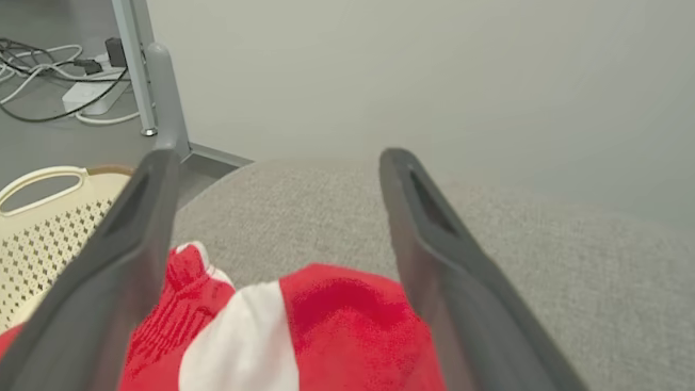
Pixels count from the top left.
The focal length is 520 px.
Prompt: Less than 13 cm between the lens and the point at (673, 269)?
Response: no

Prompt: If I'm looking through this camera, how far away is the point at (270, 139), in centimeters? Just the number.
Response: 72.7

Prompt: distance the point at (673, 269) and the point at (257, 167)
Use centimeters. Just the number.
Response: 22.8

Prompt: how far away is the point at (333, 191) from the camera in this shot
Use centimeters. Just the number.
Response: 30.5

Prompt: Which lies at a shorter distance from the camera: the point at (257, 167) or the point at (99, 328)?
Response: point at (99, 328)

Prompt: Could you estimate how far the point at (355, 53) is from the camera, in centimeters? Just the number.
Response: 58.4

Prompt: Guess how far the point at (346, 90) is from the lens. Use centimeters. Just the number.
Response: 62.1

